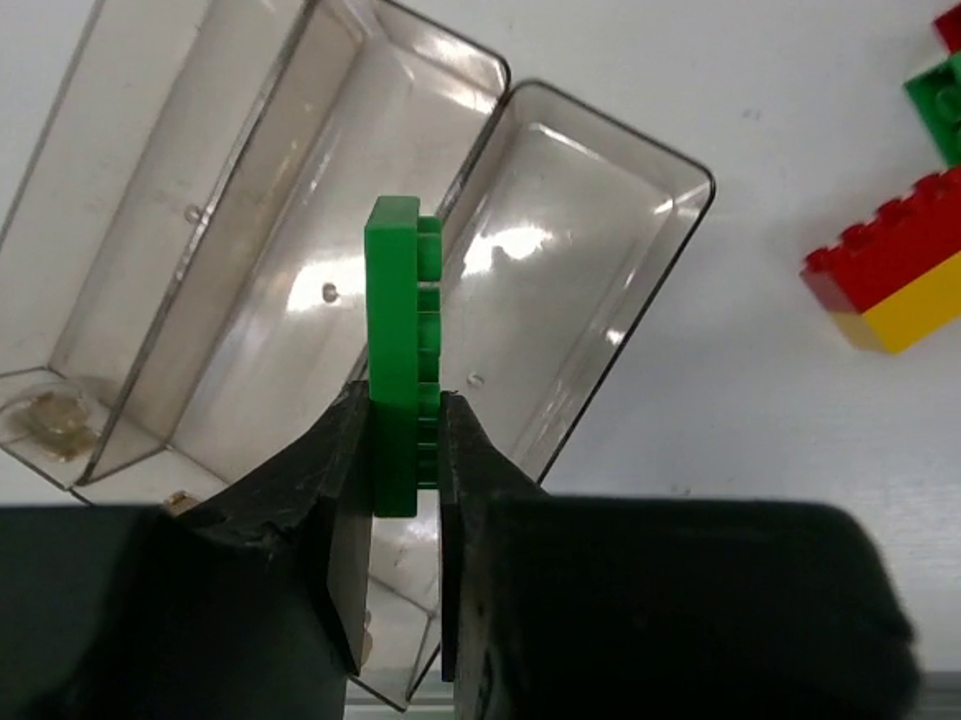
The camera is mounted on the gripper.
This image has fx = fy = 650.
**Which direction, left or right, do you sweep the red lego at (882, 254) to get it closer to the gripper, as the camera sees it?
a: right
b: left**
b: left

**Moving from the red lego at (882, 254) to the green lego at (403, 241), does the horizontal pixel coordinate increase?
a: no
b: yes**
a: no

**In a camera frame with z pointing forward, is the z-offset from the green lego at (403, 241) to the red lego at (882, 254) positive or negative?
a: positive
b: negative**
a: positive

